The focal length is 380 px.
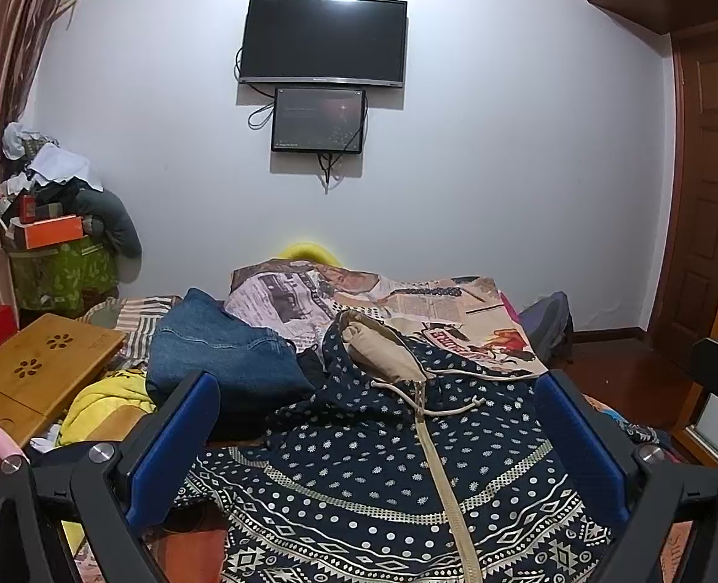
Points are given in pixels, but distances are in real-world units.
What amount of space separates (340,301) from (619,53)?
85.54 inches

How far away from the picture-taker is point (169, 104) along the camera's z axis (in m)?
1.471

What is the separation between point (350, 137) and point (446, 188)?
1.687 feet

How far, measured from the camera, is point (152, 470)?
0.247 ft

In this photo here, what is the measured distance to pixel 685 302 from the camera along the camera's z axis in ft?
5.175

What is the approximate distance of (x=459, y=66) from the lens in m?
1.507

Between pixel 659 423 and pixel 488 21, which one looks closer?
pixel 659 423

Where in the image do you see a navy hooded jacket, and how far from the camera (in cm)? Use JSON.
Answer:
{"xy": [393, 491], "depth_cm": 37.6}

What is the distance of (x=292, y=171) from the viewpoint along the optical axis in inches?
63.90

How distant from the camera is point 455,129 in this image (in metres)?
1.605

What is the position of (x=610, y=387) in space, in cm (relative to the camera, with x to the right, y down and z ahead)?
(122.5, 49.6, 152.0)

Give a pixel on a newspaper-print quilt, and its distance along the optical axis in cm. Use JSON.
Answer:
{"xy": [436, 306], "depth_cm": 97.4}

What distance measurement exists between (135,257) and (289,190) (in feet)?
2.858

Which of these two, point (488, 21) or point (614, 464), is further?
point (488, 21)

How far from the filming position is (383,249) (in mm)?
1766

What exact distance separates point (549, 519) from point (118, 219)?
6.022 ft

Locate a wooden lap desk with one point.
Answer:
(31,374)

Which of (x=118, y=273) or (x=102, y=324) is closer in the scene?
(x=102, y=324)

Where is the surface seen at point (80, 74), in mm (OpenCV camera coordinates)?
(-1518, -1118, 1350)

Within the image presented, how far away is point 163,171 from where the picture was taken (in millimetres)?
1568
